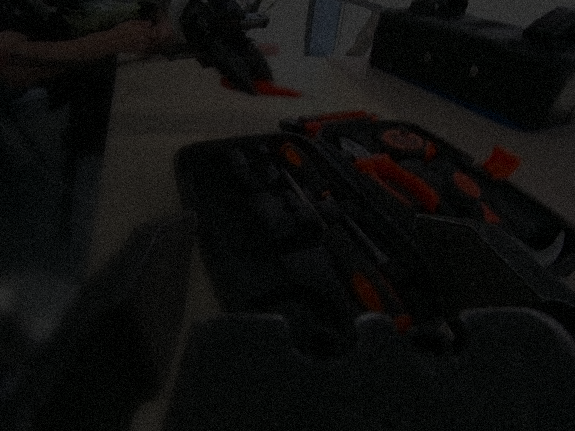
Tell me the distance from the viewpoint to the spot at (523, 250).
about 6.8 cm
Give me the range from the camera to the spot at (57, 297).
about 38.8 cm
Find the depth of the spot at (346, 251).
about 24.6 cm
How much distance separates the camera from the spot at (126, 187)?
about 32.4 cm
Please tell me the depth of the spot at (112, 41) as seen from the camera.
about 71.4 cm
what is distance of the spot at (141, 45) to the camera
about 70.8 cm
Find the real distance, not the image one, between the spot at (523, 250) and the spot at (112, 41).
about 83.5 cm
